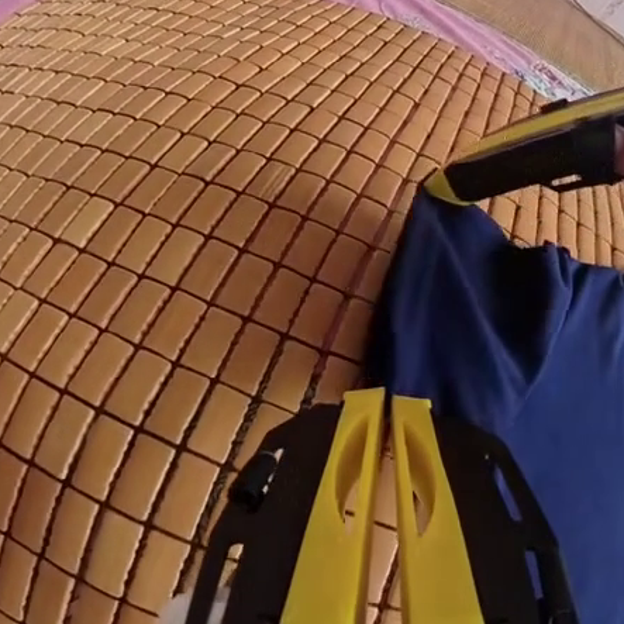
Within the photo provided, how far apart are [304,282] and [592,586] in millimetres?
244

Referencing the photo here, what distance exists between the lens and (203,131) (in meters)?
0.268

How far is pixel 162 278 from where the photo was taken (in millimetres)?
209

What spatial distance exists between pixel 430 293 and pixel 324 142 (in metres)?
0.135

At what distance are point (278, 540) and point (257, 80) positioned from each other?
33.5 cm

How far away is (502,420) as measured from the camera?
0.192 meters

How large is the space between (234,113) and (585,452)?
33.4 centimetres

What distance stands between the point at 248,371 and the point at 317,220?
0.331 ft

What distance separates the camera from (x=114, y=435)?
166 mm

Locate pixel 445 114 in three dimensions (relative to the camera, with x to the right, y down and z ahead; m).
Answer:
(0.110, -0.181, 0.326)

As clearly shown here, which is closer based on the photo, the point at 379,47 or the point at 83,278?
the point at 83,278

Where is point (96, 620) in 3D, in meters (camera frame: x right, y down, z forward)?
(-0.102, 0.122, 0.126)

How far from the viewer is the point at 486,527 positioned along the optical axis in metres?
0.065

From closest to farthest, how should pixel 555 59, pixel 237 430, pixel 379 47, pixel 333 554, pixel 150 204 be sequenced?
pixel 333 554
pixel 237 430
pixel 150 204
pixel 379 47
pixel 555 59

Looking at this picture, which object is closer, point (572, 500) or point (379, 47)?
point (572, 500)

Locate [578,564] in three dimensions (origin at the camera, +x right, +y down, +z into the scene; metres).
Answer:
(0.146, 0.138, 0.157)

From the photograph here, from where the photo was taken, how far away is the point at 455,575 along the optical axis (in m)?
0.057

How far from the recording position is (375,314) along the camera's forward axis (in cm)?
21.5

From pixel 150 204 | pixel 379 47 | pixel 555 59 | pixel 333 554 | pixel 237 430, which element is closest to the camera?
pixel 333 554

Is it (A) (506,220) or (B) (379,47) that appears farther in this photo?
(B) (379,47)

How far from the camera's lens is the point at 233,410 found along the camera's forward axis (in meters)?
0.180

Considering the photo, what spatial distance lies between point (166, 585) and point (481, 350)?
195mm

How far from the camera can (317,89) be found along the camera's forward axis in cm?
31.0
